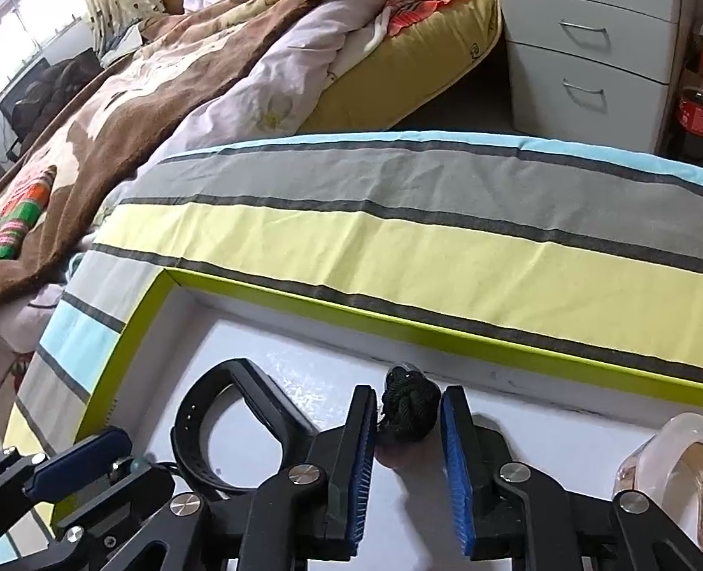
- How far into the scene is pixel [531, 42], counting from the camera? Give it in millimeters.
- 667 mm
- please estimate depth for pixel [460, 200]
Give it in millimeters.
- 181 mm
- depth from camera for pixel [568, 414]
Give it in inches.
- 4.4 in
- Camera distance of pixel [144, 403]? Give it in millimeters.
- 172 mm
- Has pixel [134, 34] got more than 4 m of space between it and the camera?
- No
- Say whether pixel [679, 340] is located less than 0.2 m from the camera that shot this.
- Yes
